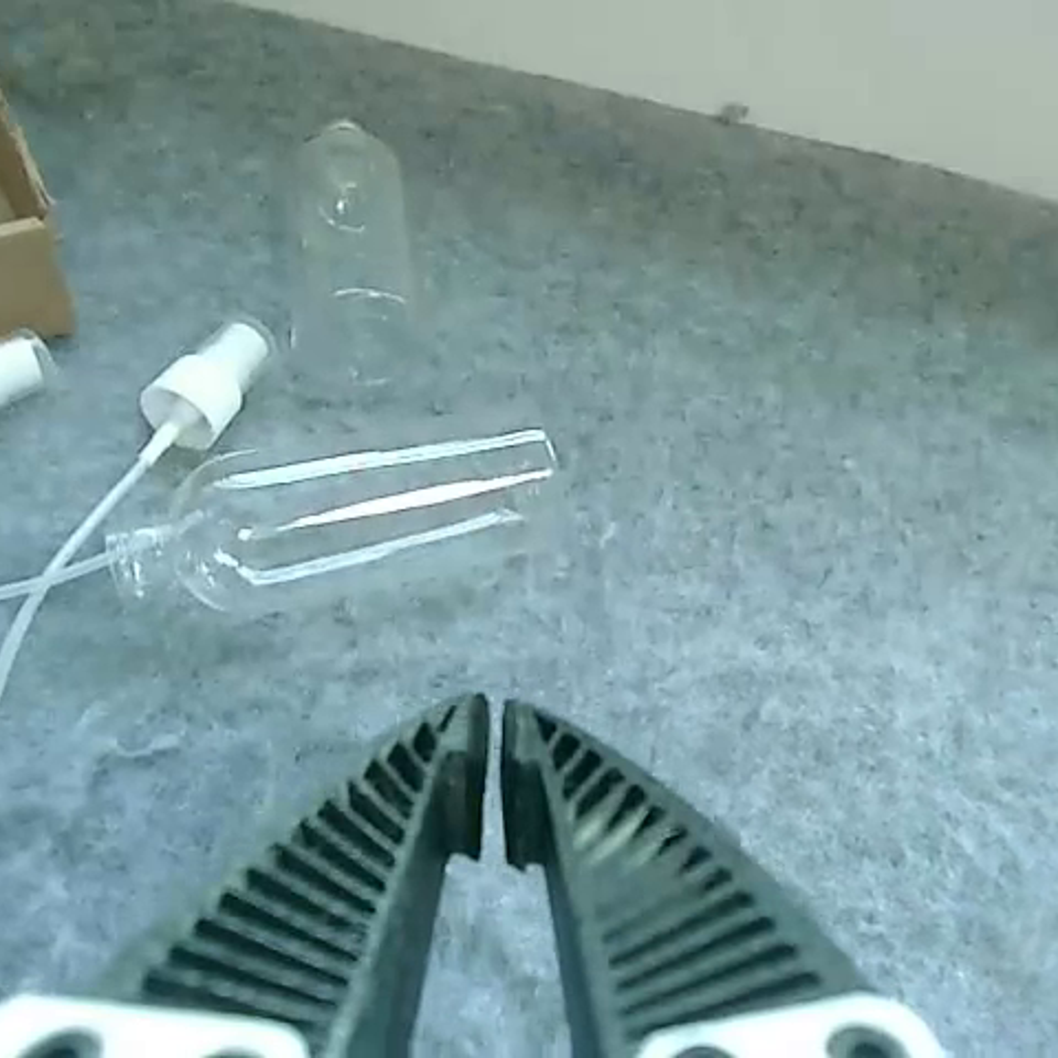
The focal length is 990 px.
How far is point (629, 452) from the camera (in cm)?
30.9
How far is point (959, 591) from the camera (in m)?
0.295
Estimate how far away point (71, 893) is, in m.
0.211
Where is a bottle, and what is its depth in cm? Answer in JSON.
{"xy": [265, 534], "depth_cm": 27.2}
